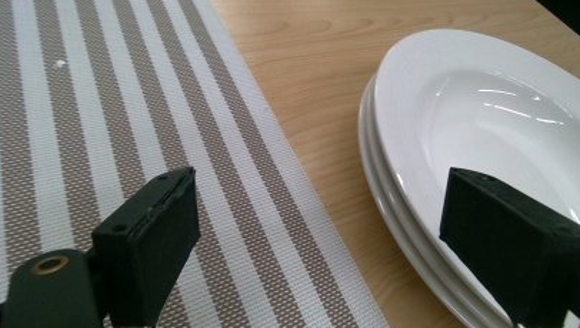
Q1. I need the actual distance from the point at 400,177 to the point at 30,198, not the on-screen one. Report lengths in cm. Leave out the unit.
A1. 16.1

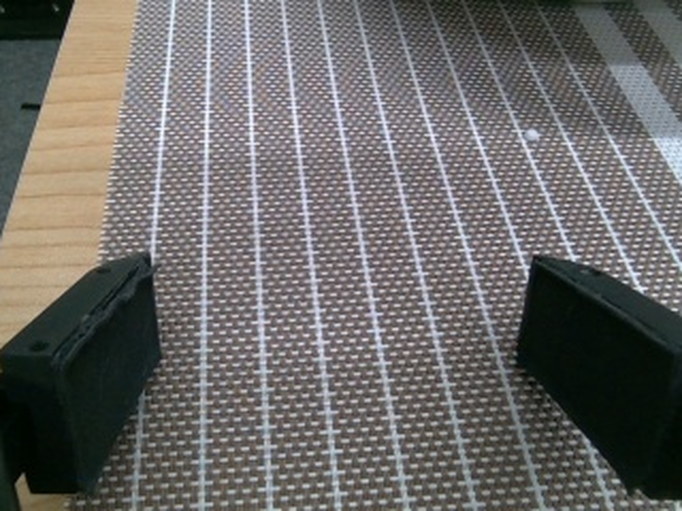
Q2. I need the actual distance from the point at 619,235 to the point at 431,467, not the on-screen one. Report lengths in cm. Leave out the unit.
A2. 7.6

